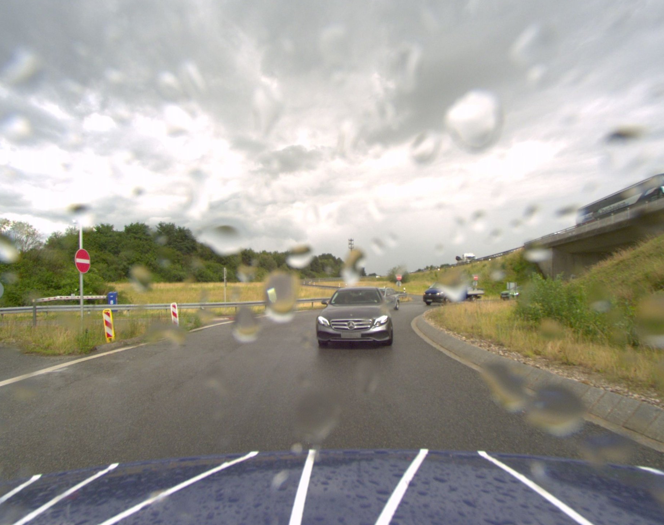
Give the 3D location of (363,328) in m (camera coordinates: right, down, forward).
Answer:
(0.70, 1.54, 7.67)

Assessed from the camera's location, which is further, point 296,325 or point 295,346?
point 296,325

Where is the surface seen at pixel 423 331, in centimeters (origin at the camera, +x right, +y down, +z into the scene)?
(281, 218, 1038)

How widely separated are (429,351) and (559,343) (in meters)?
3.35

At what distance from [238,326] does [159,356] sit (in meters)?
5.57

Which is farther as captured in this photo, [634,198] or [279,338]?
[634,198]

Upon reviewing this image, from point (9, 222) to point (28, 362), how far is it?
31453 millimetres

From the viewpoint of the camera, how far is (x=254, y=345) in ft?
30.3

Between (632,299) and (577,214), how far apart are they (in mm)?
37509

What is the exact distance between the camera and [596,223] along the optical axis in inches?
1328

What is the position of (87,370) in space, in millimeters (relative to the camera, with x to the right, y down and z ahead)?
(-5175, 2280, 6503)

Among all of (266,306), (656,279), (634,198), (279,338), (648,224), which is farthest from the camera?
(634,198)

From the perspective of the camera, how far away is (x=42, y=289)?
27065 mm

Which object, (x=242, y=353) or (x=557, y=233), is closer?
(x=242, y=353)

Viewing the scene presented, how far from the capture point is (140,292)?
43.0m

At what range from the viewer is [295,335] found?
10763 millimetres

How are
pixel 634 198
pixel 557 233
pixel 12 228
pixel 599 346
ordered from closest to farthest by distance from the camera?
pixel 599 346 < pixel 12 228 < pixel 634 198 < pixel 557 233

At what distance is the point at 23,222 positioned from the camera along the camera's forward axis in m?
29.3

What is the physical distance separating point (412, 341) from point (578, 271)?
142 feet

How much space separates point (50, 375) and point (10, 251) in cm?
3515

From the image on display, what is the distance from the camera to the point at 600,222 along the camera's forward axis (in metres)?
33.0

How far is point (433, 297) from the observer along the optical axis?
25.2 m

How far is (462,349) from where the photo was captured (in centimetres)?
702
